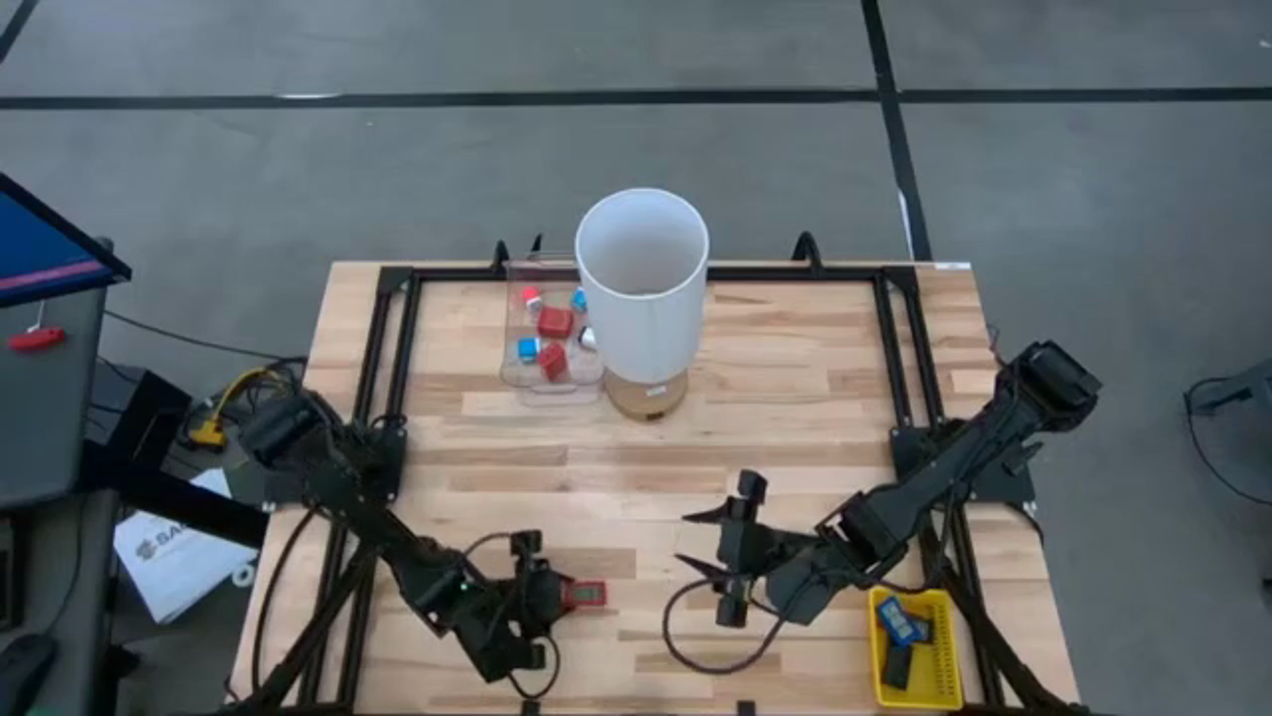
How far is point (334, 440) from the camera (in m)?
0.67
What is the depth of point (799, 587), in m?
0.62
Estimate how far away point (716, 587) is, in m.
0.74
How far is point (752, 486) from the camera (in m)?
0.75
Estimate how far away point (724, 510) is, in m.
0.76
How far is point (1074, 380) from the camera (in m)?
0.65
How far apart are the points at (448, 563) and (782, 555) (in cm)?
38.4
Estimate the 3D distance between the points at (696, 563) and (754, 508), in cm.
9.7
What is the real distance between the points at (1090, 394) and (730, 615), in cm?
44.6
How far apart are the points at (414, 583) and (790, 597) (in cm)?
41.7
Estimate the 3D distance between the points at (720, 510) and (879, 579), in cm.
19.5
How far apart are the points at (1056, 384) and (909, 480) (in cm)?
18.2
